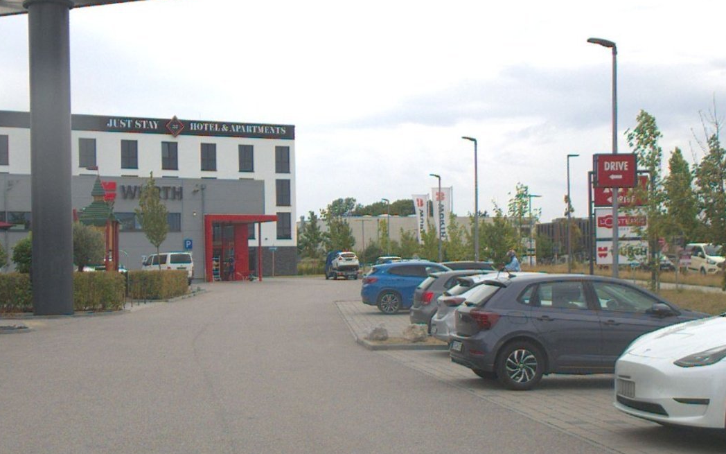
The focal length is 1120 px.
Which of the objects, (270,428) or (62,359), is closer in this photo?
(270,428)

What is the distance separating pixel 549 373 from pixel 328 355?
599 cm

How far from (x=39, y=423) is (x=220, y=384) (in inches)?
163

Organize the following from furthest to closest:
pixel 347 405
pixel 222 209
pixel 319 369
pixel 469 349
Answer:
pixel 222 209, pixel 319 369, pixel 469 349, pixel 347 405

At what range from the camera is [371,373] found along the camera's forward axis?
55.5ft

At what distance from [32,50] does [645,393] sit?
26.4 meters

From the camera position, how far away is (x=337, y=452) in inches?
373

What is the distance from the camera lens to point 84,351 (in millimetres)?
20657

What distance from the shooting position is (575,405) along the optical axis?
1299 centimetres

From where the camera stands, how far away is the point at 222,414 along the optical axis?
1213 cm

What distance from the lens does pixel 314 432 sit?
421 inches

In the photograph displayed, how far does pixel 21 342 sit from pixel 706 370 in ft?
55.2

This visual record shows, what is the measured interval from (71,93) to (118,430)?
23.8 m

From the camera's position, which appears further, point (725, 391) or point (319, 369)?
point (319, 369)

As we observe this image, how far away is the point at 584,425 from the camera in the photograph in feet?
37.4

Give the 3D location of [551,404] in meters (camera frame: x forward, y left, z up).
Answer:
(13.13, -2.16, -1.96)

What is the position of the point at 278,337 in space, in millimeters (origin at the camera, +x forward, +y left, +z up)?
(24796, 1897, -2354)

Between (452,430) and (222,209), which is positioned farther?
(222,209)

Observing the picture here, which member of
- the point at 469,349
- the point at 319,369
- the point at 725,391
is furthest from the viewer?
the point at 319,369

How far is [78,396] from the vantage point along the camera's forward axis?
13.6 metres

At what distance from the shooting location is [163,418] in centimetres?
1163

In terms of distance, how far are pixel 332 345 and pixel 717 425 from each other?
44.2ft

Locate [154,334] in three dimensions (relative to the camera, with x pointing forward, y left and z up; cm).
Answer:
(2567, 484, -237)
